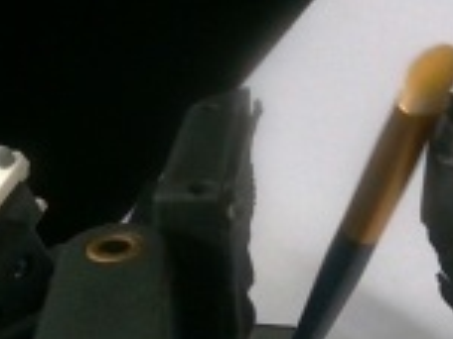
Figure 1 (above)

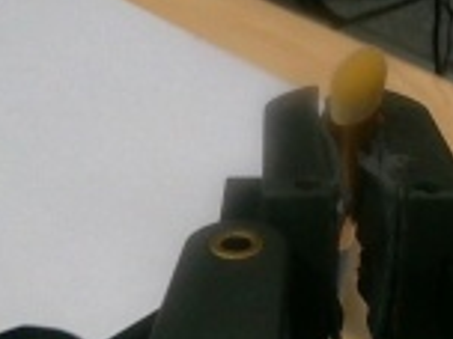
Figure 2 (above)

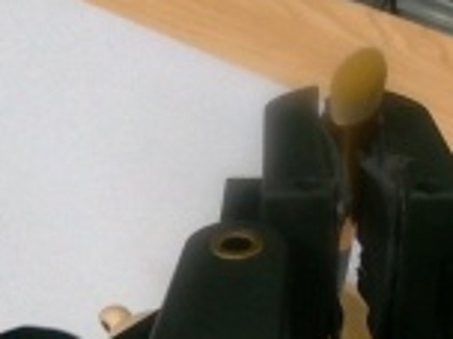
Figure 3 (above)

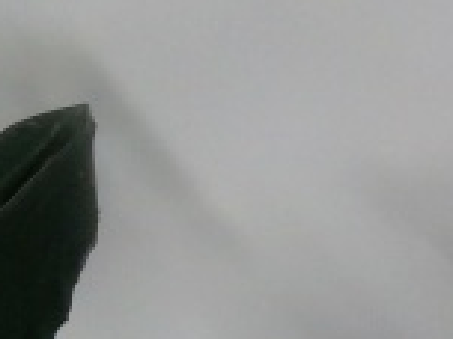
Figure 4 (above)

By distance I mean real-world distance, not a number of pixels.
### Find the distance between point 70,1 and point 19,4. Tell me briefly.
roughly 41 mm

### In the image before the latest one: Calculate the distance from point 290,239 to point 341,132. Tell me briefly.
Looks like 21 mm.

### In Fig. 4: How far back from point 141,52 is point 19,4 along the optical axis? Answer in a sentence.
It's 73 mm deeper.

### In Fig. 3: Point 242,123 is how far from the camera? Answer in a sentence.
Point 242,123 sits about 342 mm away.

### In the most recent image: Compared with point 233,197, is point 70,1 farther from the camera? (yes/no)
Yes

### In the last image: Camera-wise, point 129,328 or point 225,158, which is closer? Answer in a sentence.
Point 129,328 is nearer the lens.

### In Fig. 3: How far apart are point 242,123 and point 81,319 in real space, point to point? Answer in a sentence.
My estimate is 124 mm.

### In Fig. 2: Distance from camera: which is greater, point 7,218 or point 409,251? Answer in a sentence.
It would be point 7,218.

